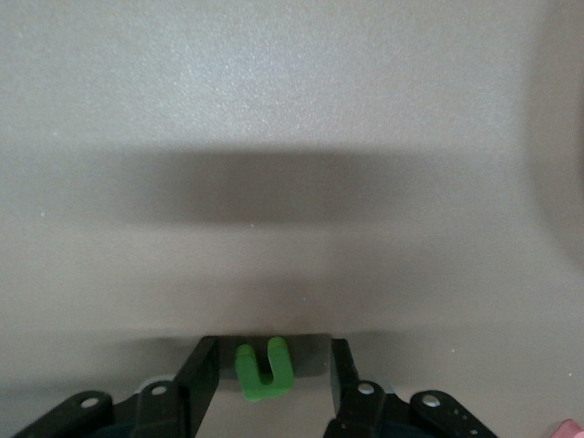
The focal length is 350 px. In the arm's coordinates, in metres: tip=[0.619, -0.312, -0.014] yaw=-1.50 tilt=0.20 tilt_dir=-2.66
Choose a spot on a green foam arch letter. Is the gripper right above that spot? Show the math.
Green foam arch letter: at (265, 388)
Spot straight below the gripper: (272, 356)
Gap right in the picture ≈ -0.004 m
Gap up in the picture ≈ -0.002 m
Picture right, in the arm's axes = (cos(yaw), sin(yaw)) = (cos(-1.50), sin(-1.50)) = (0.071, -0.997)
Picture up, in the arm's axes = (-sin(yaw), cos(yaw)) = (0.997, 0.071)
Move = gap right × picture right + gap up × picture up = -0.004 × (0.071, -0.997) + (-0.002) × (0.997, 0.071) = (-0.002, 0.004) m
Goal = tip + move = (0.619, -0.312) + (-0.002, 0.004) = (0.617, -0.308) m
Distance to move = √((-0.002)² + 0.004²) = 0.004 m
Lined up (within 0.02 m)? 0.004 < 0.02, so yes
